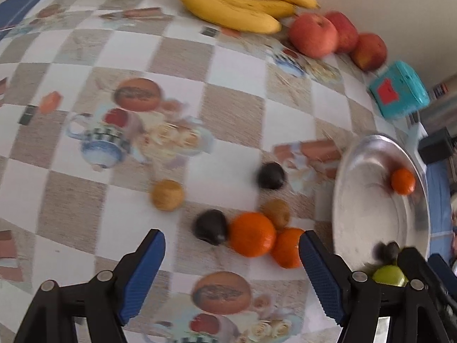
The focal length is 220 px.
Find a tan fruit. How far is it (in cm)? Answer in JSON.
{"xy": [167, 195], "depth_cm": 15.7}
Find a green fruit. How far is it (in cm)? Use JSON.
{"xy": [390, 274], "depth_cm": 18.5}
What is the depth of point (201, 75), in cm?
21.6
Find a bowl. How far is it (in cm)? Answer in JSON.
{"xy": [361, 172], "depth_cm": 24.2}
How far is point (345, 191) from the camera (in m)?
0.226
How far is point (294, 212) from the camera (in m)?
0.205
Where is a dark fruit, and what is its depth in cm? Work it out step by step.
Location: (211, 227)
Opposite edges: (195, 219), (228, 233)
Size in pixels = sqrt((228 - 195)**2 + (233 - 219)**2) = 36 px
Physical size ~ 2.8 cm
Distance = focal length * physical size / size in pixels = 220 * 2.8 / 36 = 17.1 cm
